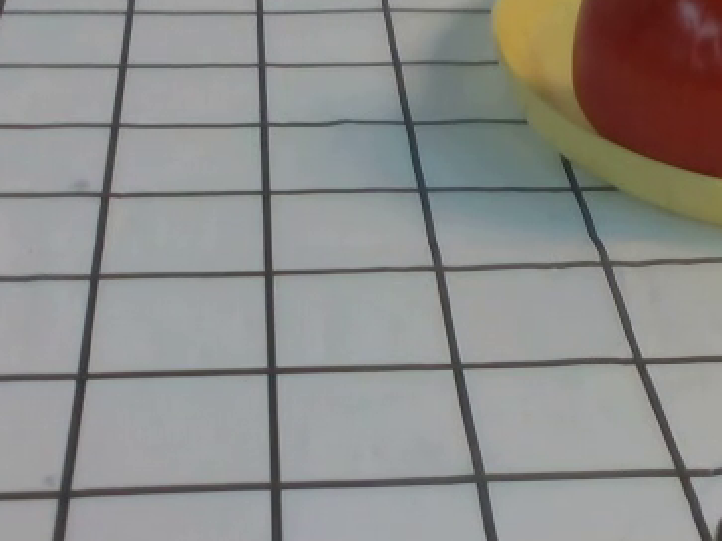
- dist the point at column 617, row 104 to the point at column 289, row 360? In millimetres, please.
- approximately 123 mm
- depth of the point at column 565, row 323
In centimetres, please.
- approximately 32.0 cm
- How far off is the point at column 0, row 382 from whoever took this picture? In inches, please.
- approximately 11.7 in
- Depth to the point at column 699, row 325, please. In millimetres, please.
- approximately 320 mm
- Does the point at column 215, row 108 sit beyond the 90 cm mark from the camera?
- no
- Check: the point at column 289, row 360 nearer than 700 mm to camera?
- yes
